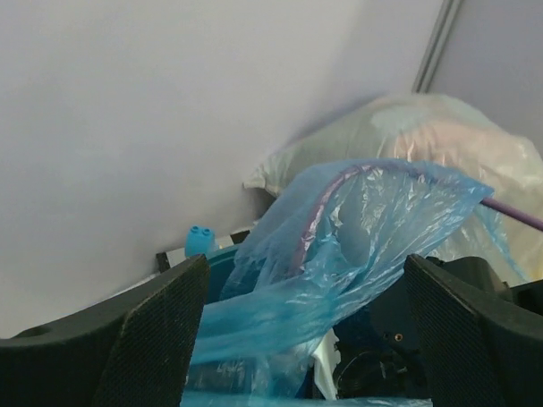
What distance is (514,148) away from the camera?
0.495 m

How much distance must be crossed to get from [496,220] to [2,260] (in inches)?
20.22

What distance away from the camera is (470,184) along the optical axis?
0.237 metres

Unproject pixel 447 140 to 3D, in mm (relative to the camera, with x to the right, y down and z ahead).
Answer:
(248, -88, 518)

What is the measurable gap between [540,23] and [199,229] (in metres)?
0.696

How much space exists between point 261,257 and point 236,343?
0.065m

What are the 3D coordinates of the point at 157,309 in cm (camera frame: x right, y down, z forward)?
(-3.0, 2.8, 10.5)

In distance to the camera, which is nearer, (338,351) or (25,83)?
(338,351)

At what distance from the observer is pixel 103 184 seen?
1.618 feet

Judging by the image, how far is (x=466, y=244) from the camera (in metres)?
0.253

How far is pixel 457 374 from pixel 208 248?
0.450m

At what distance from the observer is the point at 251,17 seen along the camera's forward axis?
486mm

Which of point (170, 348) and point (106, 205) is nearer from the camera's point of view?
point (170, 348)

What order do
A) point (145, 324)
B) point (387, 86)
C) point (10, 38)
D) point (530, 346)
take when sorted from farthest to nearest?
point (387, 86)
point (10, 38)
point (145, 324)
point (530, 346)

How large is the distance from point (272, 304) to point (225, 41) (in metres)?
0.396

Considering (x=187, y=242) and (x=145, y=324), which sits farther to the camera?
(x=187, y=242)

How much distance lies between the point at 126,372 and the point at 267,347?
9.5 centimetres

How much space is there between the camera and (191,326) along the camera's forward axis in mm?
134

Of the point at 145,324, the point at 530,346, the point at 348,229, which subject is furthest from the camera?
the point at 348,229

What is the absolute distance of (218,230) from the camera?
70.6cm

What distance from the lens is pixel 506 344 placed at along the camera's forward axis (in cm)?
7.0

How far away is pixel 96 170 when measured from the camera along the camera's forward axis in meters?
0.474

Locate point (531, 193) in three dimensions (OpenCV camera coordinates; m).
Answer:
(0.329, -0.013, 0.451)
